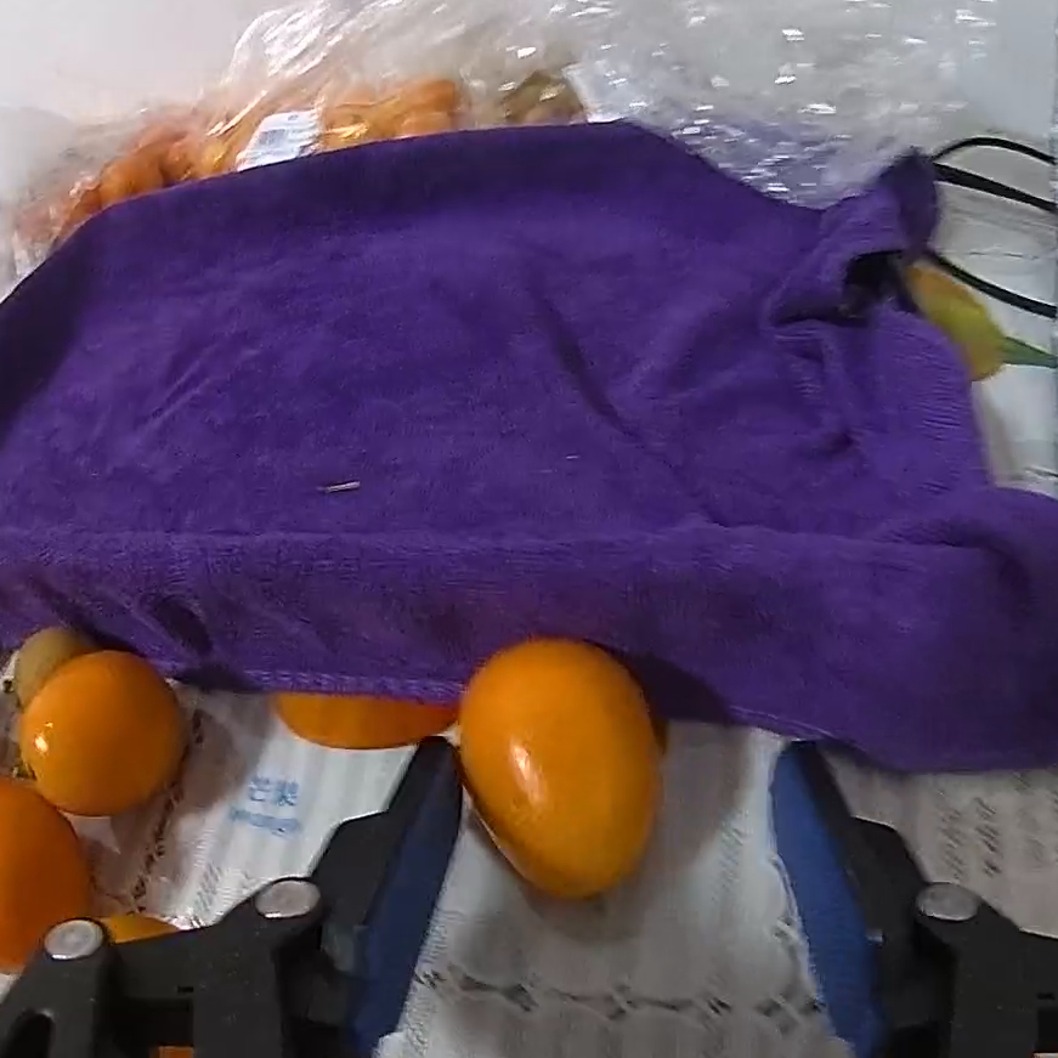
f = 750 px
[request] the single orange how wide
Answer in cm. Digits only.
[reply] 3.1
[request] Which sits in front relative to the camera, the single orange or the purple towel?
[reply] single orange
[request] Distance between the single orange @ (x=559, y=767) and the purple towel @ (x=419, y=418) please
Answer in cm. Digits only.
[reply] 11.5
